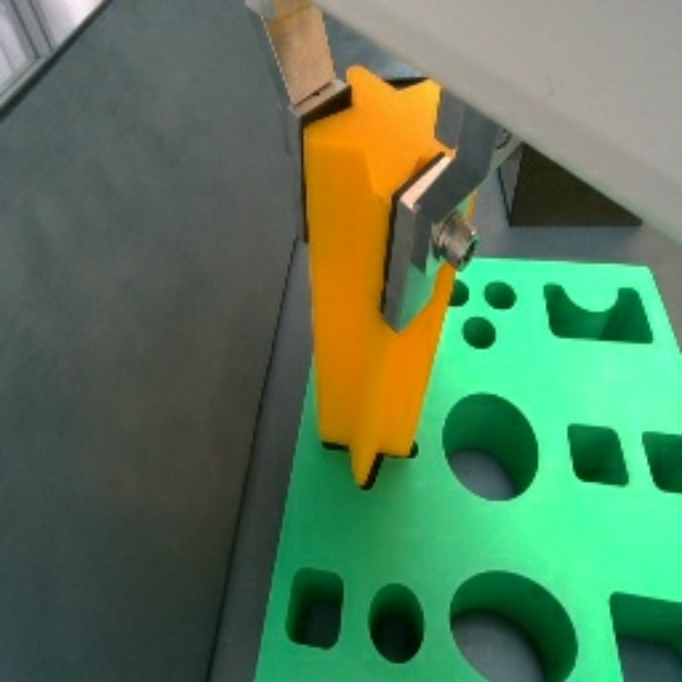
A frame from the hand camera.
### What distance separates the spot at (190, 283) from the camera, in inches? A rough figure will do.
approx. 12 inches

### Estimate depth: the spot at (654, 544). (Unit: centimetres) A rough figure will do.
approx. 20 centimetres

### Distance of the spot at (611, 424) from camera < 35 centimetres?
yes

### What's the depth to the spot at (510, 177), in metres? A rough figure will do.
approx. 0.43 metres

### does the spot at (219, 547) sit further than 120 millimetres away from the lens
yes

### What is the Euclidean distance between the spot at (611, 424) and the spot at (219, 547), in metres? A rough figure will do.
approx. 0.24 metres

